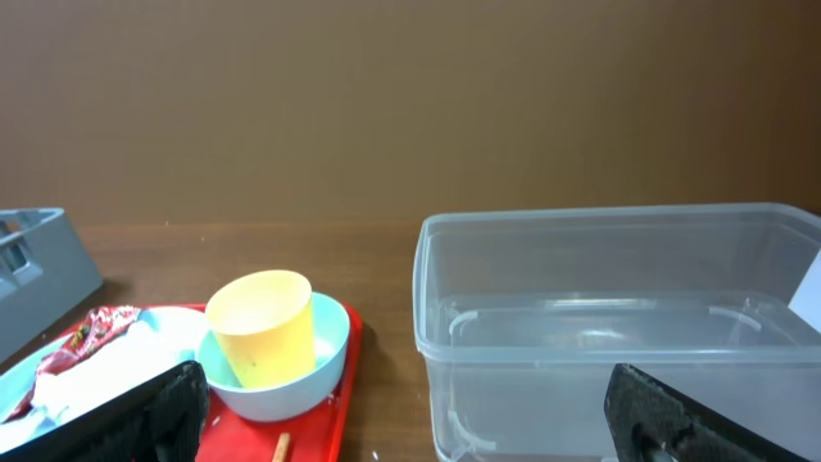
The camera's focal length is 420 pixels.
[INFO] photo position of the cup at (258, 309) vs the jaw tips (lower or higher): higher
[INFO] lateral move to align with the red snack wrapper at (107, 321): 293 mm left
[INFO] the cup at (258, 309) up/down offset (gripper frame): 113 mm down
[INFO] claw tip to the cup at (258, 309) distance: 246 mm
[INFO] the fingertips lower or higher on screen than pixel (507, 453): higher
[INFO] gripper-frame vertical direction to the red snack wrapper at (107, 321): down
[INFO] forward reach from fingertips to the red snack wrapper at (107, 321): 254 mm
